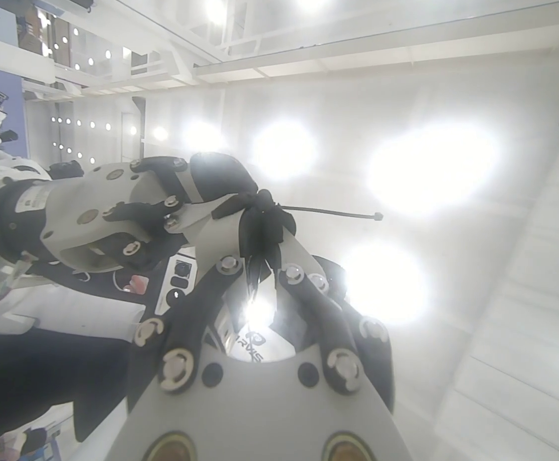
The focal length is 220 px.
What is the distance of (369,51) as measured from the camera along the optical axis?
4894mm

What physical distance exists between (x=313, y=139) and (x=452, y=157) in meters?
3.244

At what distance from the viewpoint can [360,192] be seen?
19.145ft

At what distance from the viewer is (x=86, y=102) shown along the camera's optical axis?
10327mm

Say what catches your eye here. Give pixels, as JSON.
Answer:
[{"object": "zip tie", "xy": [329, 211]}]

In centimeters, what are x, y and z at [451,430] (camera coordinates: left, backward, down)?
(-386.4, -560.3, 450.3)

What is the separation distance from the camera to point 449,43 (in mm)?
4306

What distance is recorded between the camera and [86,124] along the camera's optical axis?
35.326ft

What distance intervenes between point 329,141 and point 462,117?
278.0 centimetres

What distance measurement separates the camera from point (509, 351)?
4.912m

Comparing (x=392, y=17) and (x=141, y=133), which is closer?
(x=392, y=17)

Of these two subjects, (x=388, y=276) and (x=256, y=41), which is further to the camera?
(x=256, y=41)

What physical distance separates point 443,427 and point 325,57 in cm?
922.2

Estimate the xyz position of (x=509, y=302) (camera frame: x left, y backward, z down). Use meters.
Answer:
(-4.515, -4.780, 1.378)

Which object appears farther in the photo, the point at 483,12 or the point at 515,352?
the point at 515,352

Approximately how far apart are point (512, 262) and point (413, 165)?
2609mm

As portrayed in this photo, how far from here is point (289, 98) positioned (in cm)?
650.1

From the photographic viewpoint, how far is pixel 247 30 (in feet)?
22.284
